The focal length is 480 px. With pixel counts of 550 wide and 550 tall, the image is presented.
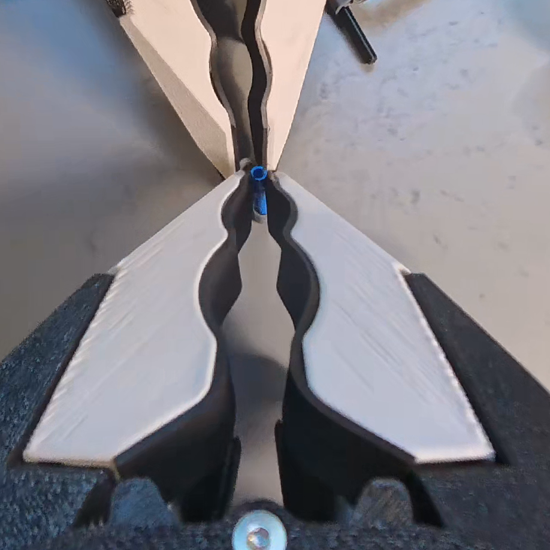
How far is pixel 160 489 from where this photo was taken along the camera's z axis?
72 mm

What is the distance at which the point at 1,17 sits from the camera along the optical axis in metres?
0.19

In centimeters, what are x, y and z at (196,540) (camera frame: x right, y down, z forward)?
(-0.9, 2.8, 5.4)

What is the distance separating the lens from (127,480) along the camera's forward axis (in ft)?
0.21

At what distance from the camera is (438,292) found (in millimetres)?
93

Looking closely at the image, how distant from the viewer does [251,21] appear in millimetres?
142

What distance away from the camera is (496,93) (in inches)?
7.32

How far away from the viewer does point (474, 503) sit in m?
0.06

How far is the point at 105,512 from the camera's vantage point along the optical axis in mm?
63

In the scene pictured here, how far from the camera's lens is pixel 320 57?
189mm
